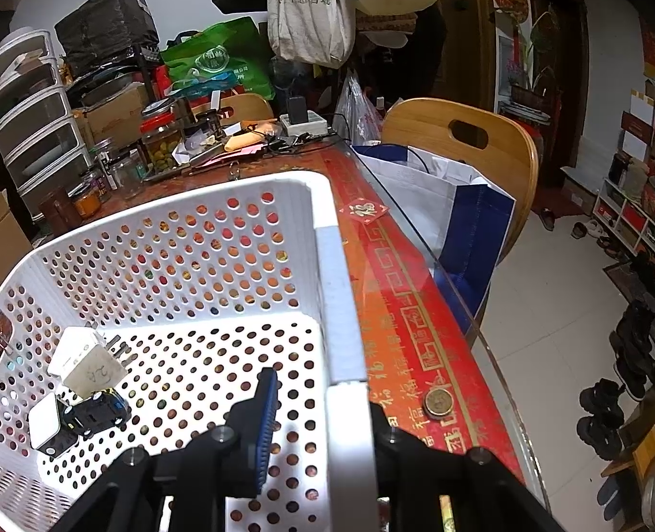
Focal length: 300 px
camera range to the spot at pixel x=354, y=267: 31 cm
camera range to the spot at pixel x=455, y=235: 50 cm
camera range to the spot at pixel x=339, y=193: 44 cm
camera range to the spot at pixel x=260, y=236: 20 cm
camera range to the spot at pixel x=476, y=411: 18 cm
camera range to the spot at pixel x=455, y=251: 52 cm
